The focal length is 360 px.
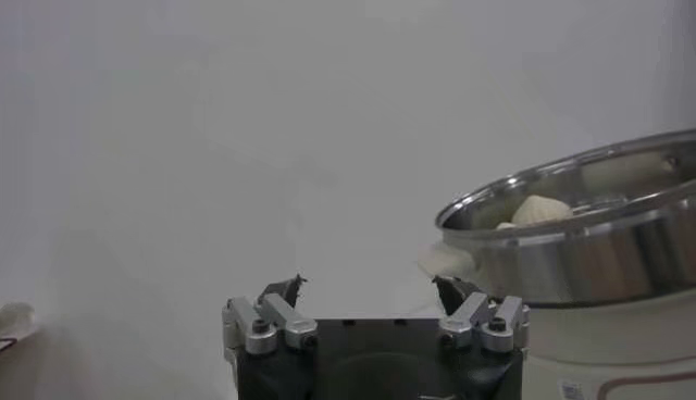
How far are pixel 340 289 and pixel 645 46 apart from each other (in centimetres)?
79.2

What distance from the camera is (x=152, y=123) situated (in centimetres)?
58.9

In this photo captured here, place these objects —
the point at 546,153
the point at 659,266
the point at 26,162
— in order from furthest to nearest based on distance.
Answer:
the point at 546,153
the point at 26,162
the point at 659,266

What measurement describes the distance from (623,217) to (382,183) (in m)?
0.428

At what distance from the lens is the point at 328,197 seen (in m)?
0.645

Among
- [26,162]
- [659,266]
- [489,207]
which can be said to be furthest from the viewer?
[26,162]

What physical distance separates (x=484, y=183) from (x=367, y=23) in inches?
14.51

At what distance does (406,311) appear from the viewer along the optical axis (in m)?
0.702

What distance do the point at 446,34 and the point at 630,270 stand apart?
1.768 feet

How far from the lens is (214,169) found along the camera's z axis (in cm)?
61.0

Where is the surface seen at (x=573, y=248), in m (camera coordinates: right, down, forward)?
(0.172, 0.036, 0.273)

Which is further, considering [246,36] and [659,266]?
[246,36]

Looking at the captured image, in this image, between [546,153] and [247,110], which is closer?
[247,110]

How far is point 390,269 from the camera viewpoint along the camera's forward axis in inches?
26.64

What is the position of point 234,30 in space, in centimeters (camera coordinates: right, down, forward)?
(-19.5, -28.6, 59.8)

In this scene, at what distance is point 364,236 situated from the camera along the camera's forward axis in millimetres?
662

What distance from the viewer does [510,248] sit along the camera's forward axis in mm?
299

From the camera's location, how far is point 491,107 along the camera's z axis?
2.244ft

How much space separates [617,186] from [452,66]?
35.0 centimetres

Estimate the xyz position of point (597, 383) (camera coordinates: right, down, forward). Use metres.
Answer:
(0.196, 0.144, 0.280)

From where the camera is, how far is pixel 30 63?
555 millimetres

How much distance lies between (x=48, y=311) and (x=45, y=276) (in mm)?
59
